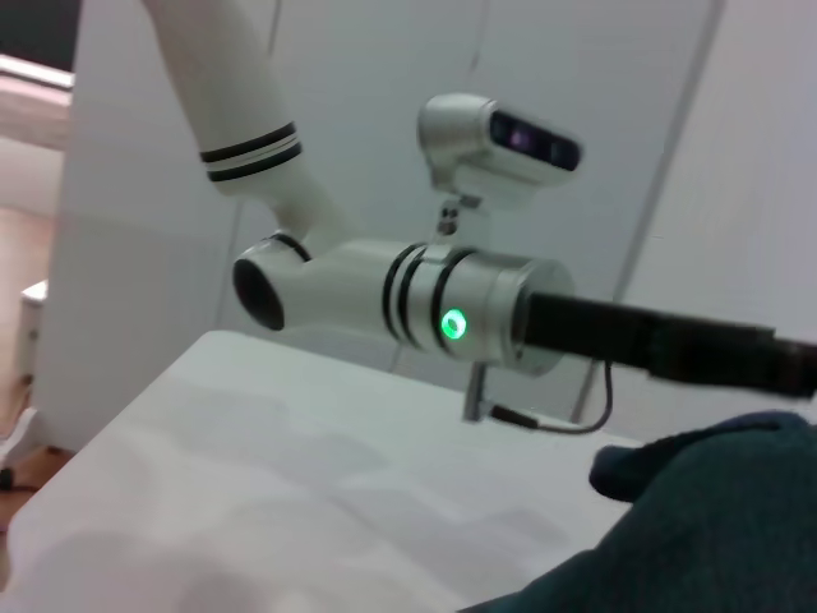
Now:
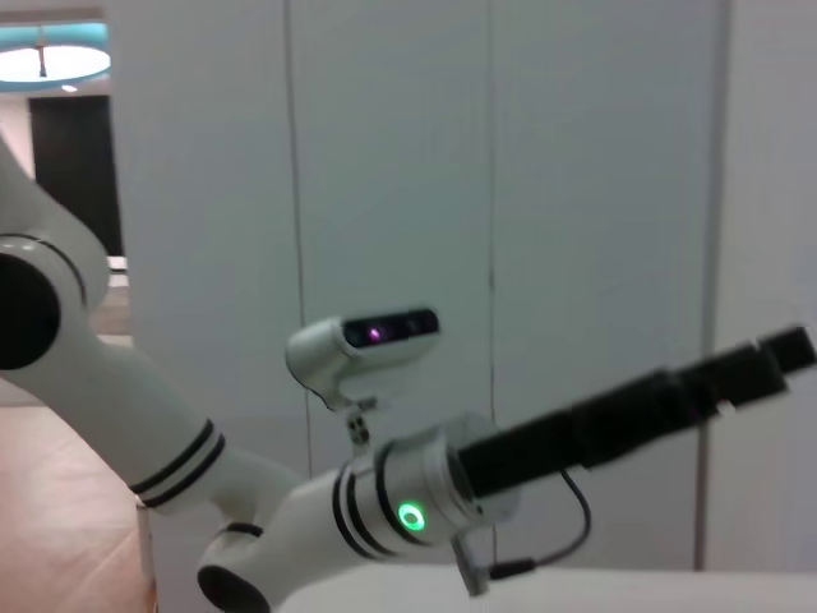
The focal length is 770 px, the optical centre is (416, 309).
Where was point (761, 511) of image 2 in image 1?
[629, 415]
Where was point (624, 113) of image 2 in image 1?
[619, 26]
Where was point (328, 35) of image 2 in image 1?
out of view
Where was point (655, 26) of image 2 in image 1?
out of view
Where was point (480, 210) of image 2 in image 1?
[458, 81]
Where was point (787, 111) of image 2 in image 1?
[771, 55]
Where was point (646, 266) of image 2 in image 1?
[593, 179]
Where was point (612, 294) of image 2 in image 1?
[555, 197]
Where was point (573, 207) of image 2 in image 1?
[546, 104]
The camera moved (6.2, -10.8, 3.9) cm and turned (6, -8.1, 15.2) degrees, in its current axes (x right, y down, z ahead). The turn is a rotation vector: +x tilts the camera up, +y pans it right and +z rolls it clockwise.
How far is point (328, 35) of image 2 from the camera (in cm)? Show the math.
Match in image 1: out of view, so can't triangulate
Depth ≈ 123.6 cm
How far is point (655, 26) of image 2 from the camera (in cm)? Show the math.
Match in image 1: out of view, so can't triangulate
Depth ≈ 111.6 cm
